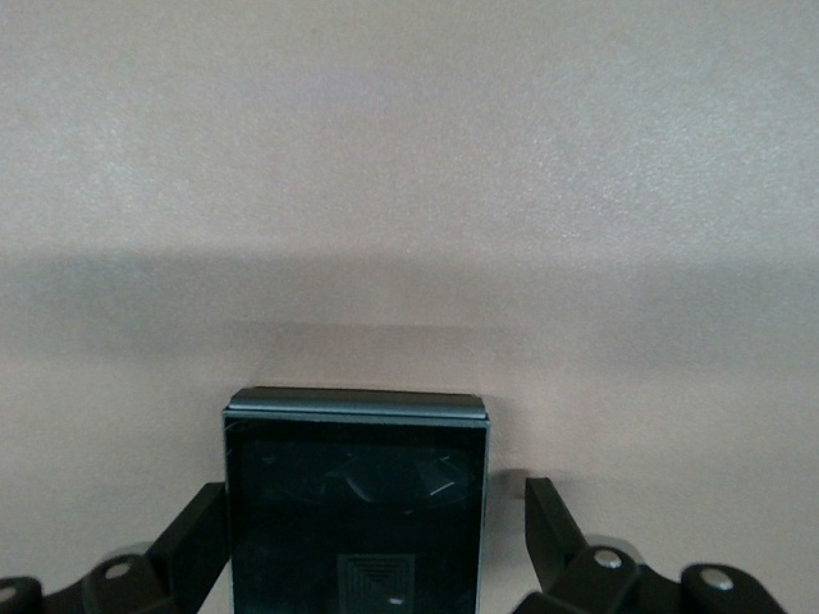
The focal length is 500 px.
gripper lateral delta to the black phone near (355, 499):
left: 0.5cm
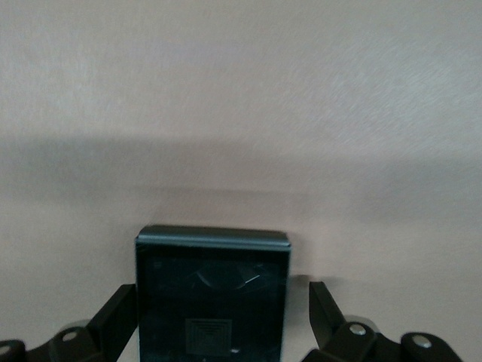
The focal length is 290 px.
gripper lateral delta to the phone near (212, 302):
left: 0.3cm
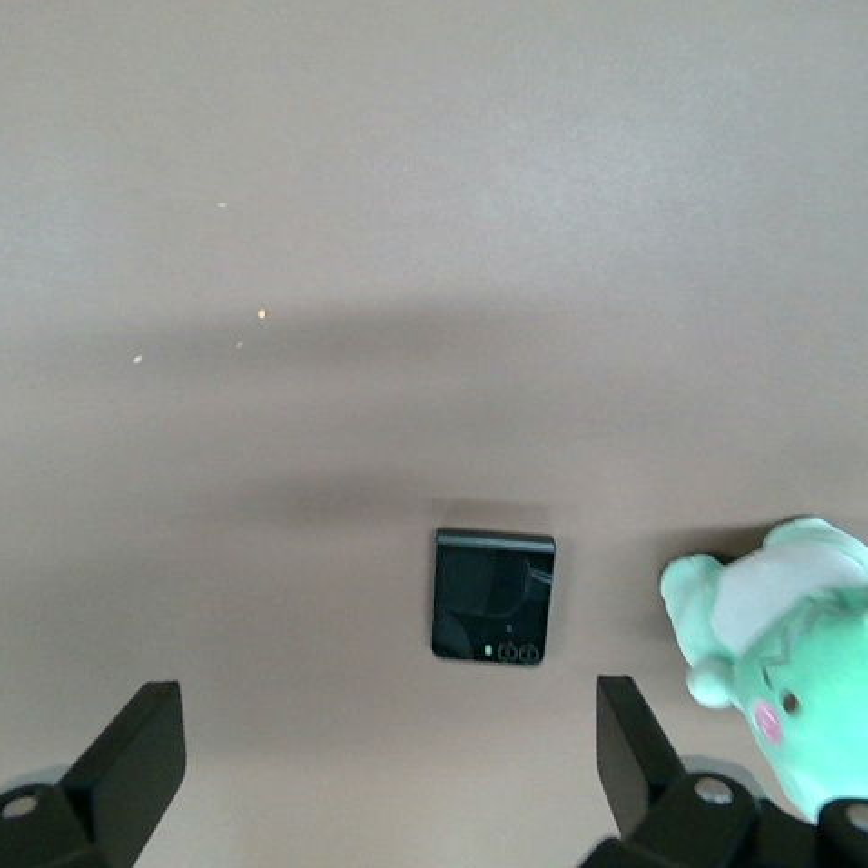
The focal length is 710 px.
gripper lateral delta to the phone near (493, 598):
right: 4.7cm
